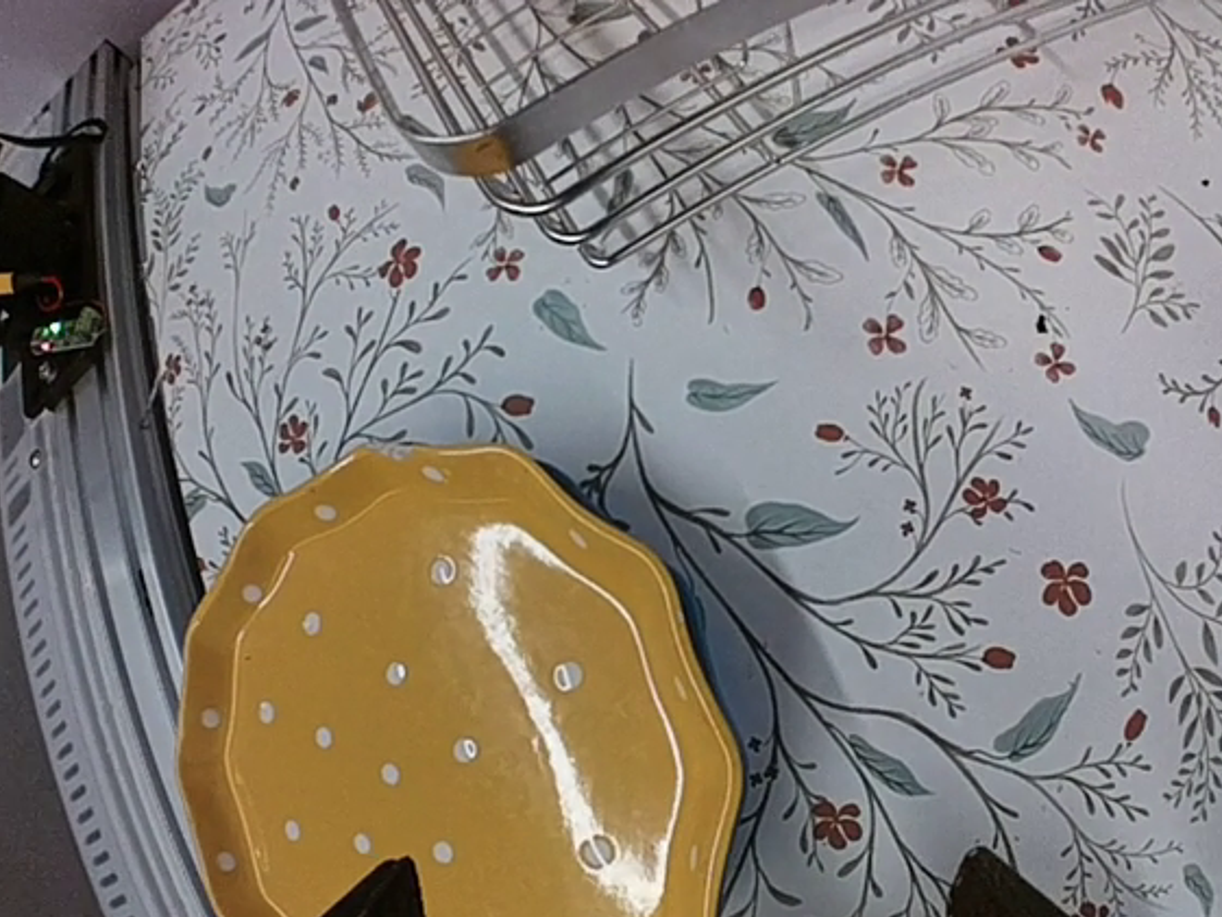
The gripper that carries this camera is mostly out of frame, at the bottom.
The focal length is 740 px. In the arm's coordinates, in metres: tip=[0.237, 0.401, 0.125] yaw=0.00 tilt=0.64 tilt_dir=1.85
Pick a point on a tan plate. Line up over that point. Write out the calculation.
Tan plate: pixel (445, 674)
Spot straight below the gripper: (744, 797)
Offset right in the picture ≈ -0.086 m
Offset up in the picture ≈ 0.028 m
Picture right, in the arm's axes = (cos(yaw), sin(yaw)) = (cos(0.00), sin(0.00)) = (1.000, 0.000)
Picture up, in the arm's axes = (-sin(yaw), cos(yaw)) = (0.000, 1.000)
Move = offset right × picture right + offset up × picture up = -0.086 × (1.000, 0.000) + 0.028 × (0.000, 1.000) = (-0.086, 0.028) m
Target = tip + move = (0.237, 0.401) + (-0.086, 0.028) = (0.151, 0.429) m
Distance to move = √((-0.086)² + 0.028²) = 0.090 m
Lined up before the move (within 0.02 m)? 0.090 ≥ 0.02, so no
